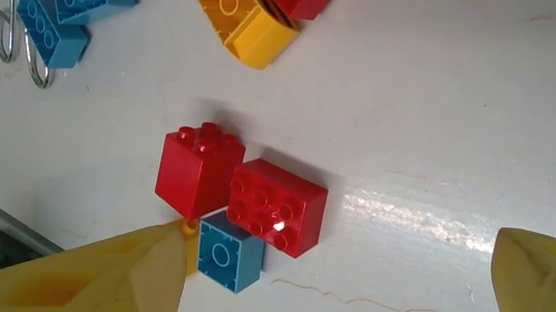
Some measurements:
The side of the gripper that the red lego at column 274, row 204 is on is the left.
The gripper's vertical error to the blue lego at column 230, row 253, expressed in its own frame, is 0.110 meters down.
The gripper-frame vertical offset from the gripper line to the striped yellow lego at column 252, row 26 comes out to 0.005 meters up.
For the fingertips to be even with the striped yellow lego at column 252, row 26, the arm must advance 0.137 meters.
Projected onto the approach axis, the distance from the fingertips to the blue lego at column 230, row 253 comes to 0.101 meters.
In this image, the blue lego at column 230, row 253 sits on the gripper's left.
